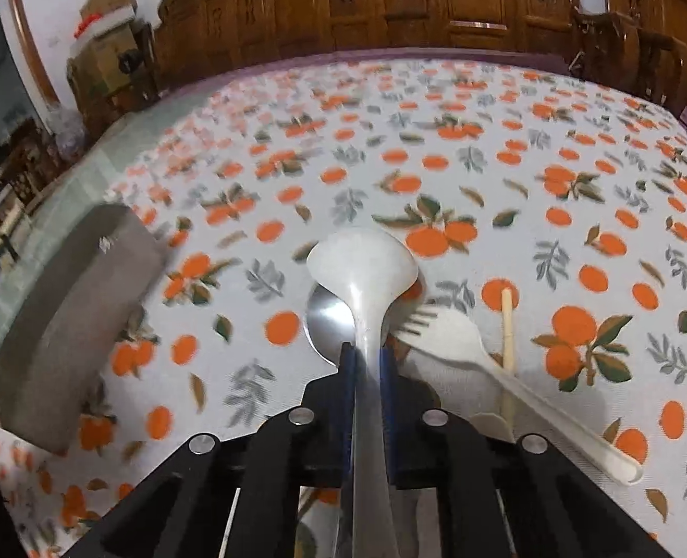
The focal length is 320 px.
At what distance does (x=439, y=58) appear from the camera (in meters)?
0.737

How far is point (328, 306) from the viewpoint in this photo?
0.155m

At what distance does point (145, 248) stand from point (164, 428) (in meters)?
0.134

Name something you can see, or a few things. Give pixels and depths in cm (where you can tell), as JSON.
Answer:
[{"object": "pale chopstick", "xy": [507, 335], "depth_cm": 14.1}, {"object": "white plastic spoon", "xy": [360, 263], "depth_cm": 14.4}, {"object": "white plastic fork", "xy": [451, 340], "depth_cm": 13.4}, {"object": "metal spoon", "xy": [328, 322], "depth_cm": 15.2}, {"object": "tray", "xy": [71, 319]}]

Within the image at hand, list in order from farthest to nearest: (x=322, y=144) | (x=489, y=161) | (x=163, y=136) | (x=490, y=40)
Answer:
(x=490, y=40), (x=163, y=136), (x=322, y=144), (x=489, y=161)

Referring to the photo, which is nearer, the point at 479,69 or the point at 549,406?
the point at 549,406

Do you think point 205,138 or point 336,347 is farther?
point 205,138

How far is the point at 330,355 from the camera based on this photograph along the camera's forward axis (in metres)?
0.148

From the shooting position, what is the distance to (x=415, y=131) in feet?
0.897

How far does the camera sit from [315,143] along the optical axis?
295 mm

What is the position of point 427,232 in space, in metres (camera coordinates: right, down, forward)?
(0.052, -0.029, 0.193)

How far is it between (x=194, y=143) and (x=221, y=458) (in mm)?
438

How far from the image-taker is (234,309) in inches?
7.44

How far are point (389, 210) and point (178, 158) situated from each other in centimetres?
32.3

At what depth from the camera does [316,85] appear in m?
0.423

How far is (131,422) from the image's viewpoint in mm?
154

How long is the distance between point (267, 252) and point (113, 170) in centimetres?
50.2

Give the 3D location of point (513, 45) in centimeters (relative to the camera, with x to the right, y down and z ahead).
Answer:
(53.1, -75.6, 72.0)
